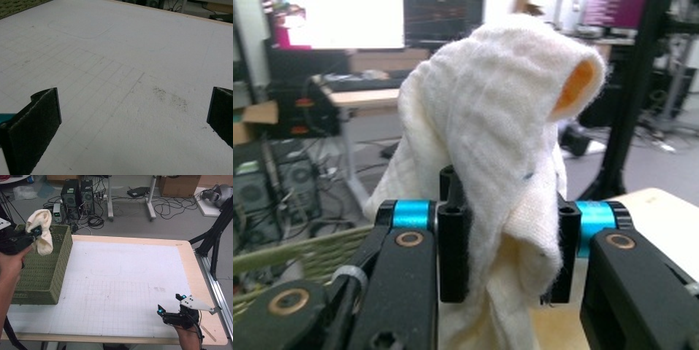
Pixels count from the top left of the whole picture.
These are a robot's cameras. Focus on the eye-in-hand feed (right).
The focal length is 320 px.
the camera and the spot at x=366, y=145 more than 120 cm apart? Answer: Yes.
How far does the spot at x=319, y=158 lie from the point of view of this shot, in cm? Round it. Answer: About 226 cm.
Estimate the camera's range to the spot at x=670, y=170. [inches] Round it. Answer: About 97 in.
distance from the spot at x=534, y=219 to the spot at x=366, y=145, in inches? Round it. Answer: About 103 in.
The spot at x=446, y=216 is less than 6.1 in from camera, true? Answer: Yes.
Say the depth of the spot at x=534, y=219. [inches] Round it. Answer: About 3 in.
